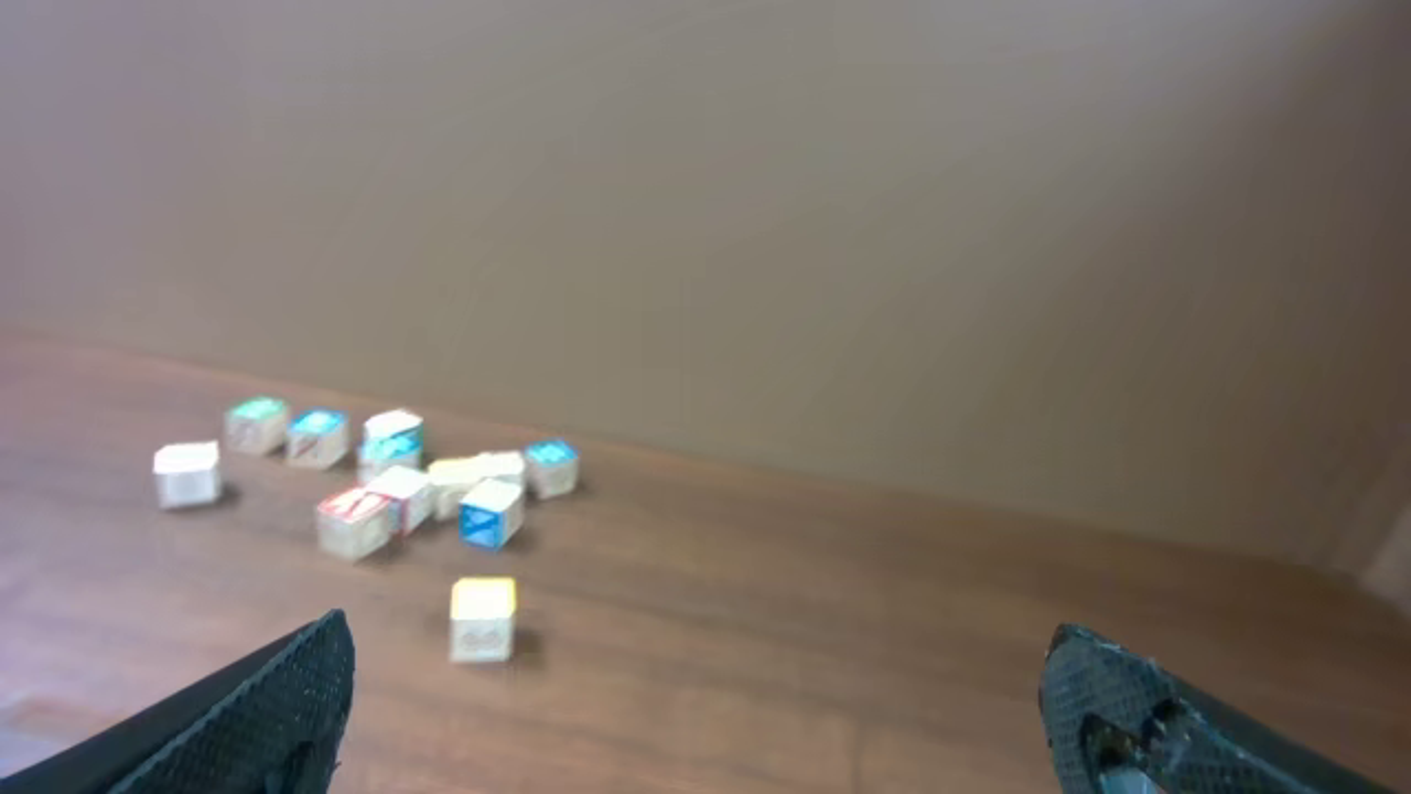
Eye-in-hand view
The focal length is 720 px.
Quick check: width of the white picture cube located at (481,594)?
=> 3.1 cm
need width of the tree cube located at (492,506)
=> 3.8 cm
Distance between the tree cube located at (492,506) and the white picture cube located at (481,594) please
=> 9.6 cm
